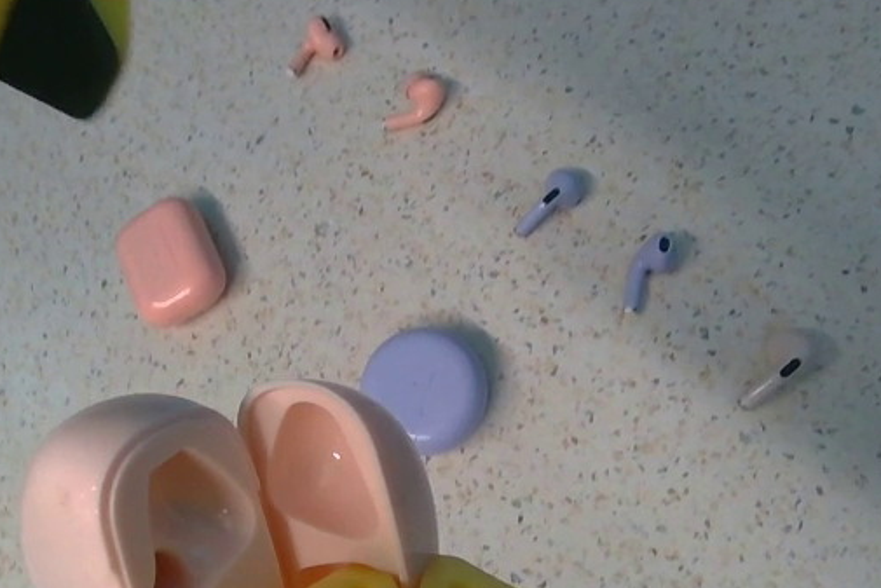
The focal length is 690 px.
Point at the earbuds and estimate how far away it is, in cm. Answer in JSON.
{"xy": [553, 198], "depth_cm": 26.9}
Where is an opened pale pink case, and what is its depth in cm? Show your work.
Position in the image: (217, 512)
Endpoints: (35, 586), (402, 429)
Span in pixels = sqrt((402 - 35)^2 + (586 - 429)^2) = 399 px
Physical span ≈ 4.6 cm
Distance from the camera = focal length * physical span / span in pixels = 690 * 4.6 / 399 = 8.0 cm
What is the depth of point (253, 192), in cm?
32.8
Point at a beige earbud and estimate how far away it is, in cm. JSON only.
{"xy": [778, 369], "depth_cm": 23.0}
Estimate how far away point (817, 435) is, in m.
0.232
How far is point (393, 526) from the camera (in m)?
0.081
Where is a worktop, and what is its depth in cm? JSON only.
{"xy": [714, 58], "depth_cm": 28.1}
